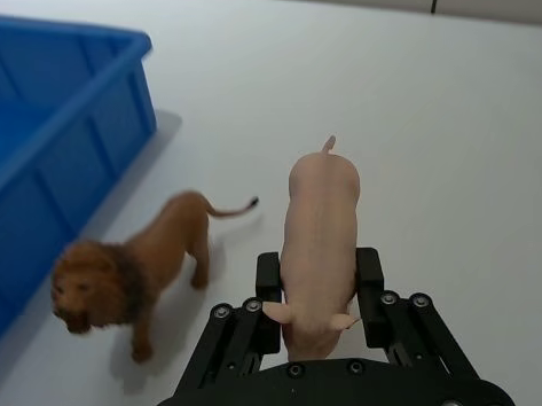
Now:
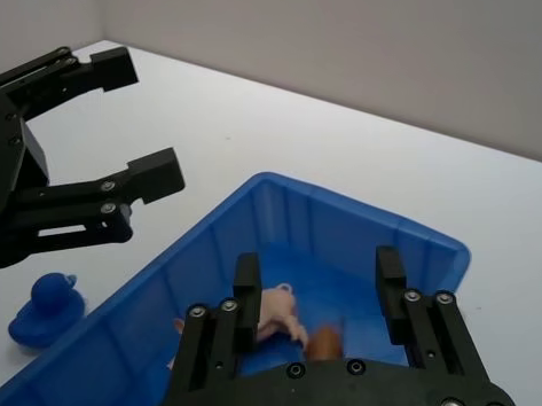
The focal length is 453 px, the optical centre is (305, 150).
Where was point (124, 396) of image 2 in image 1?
out of view
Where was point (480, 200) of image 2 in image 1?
[211, 32]
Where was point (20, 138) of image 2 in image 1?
out of view
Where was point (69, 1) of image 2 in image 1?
out of view
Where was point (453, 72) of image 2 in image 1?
out of view
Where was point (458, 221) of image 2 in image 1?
[187, 52]
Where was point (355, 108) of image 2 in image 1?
out of view
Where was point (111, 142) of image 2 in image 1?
out of view
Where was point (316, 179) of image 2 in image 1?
hidden
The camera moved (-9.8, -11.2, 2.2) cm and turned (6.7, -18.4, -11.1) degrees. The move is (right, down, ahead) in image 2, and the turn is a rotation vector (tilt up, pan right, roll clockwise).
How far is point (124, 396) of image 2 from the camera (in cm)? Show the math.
Same point in image 1: out of view, so can't triangulate
Estimated depth ≈ 29.1 cm
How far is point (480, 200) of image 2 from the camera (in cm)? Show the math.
Same point in image 1: (211, 32)
Lens distortion: small
Corrected for the turn = (211, 32) rotated by (-6.7, 18.4, 11.1) degrees = (376, 86)
Shift in y = 86 − 200 = -114 px
Pixels from centre = 86 − 150 = -64 px
Depth = (focal length × move down − pixels from centre × move ahead) ÷ shift = (453 × (-11.2) − (-64) × 2.2) ÷ (-114) = (-5073.6 − (-140.8)) ÷ (-114) = -4932.8 ÷ (-114) = 43.3 cm
